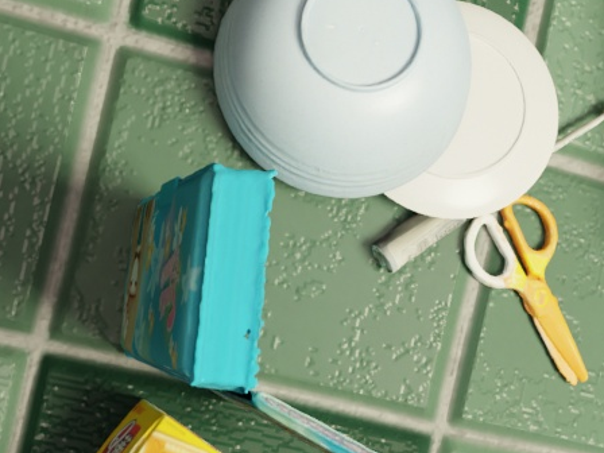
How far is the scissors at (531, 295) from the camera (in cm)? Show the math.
Opposite edges: (527, 195), (566, 381)
True span parallel to the image plane: about 11.8 cm
Apparent span = sqrt((566 - 527)^2 + (381 - 195)^2) = 190 px
Focal length: about 1240 px
Depth = focal length * true span / apparent span = 1240 * 11.8 / 190 = 77.0 cm
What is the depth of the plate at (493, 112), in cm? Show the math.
Opposite edges: (503, 17), (429, 216)
True span parallel to the image plane: about 12.6 cm
Apparent span = sqrt((503 - 429)^2 + (216 - 17)^2) = 212 px
Depth = focal length * true span / apparent span = 1240 * 12.6 / 212 = 73.7 cm
